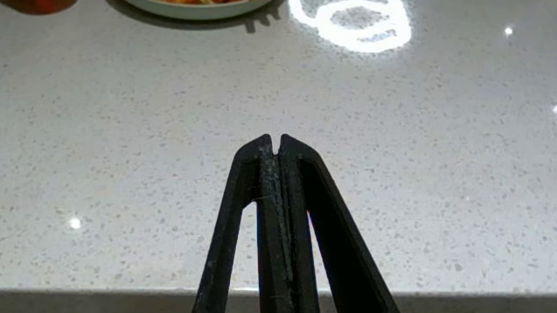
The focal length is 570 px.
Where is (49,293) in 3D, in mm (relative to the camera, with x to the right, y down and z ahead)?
(-141, 84, 336)

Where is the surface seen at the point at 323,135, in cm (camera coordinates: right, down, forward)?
(3.5, -1.6, 46.0)

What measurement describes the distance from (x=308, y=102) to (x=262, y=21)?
5.11 inches

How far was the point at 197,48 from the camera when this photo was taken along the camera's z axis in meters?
0.530

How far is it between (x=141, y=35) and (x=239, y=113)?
0.467ft

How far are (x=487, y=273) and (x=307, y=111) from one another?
18.8 centimetres

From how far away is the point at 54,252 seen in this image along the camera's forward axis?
35.5 centimetres

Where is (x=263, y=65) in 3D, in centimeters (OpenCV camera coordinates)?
(-1.4, -8.2, 52.1)

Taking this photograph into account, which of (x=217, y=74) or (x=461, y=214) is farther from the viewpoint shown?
(x=217, y=74)

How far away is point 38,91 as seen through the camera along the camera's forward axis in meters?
0.466

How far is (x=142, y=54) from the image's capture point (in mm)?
516

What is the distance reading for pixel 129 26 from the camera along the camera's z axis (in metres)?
0.547

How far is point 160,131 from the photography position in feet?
1.461

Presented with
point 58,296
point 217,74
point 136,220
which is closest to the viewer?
point 58,296

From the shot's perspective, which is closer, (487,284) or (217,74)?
(487,284)

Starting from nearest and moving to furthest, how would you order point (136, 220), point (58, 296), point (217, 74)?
point (58, 296), point (136, 220), point (217, 74)

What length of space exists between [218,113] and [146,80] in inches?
2.94

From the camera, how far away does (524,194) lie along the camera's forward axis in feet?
1.420

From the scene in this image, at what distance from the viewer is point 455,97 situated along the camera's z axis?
1.673 ft

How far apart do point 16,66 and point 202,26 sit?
0.583 ft

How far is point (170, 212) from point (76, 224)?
0.064 meters

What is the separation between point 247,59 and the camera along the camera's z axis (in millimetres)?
523

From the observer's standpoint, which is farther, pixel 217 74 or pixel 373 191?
pixel 217 74
